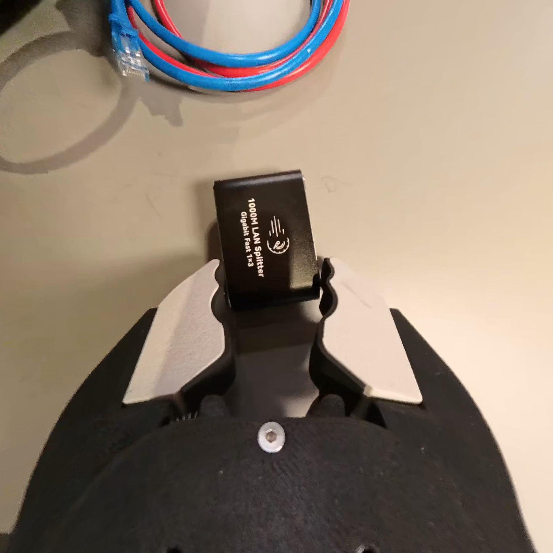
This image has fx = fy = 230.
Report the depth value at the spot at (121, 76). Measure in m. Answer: 0.152 m
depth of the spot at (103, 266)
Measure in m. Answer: 0.145 m
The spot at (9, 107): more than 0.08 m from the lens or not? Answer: yes
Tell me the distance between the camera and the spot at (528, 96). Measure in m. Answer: 0.156 m
